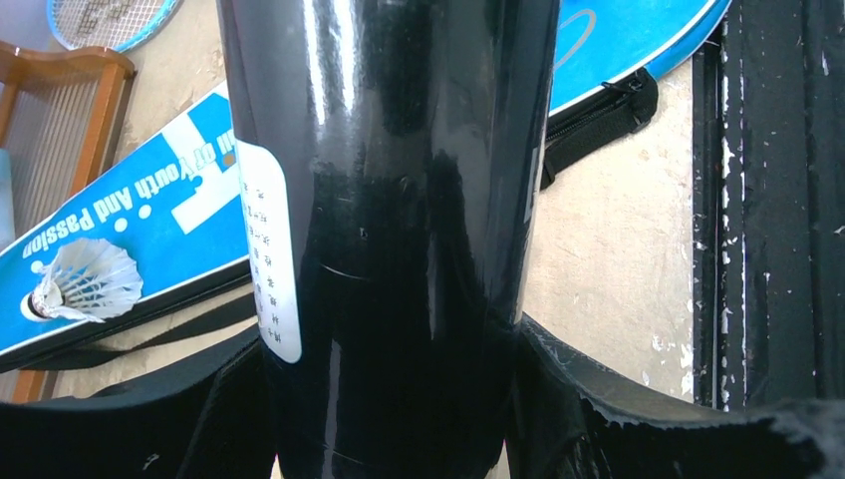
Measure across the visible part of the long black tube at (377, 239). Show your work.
Real span ≈ 5.3 cm
Edge pixels: (250, 239), (528, 239)
Span in the image = 528 - 250 = 278 px
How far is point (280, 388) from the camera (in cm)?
9.2
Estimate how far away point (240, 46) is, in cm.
6.7
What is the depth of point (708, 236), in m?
0.25
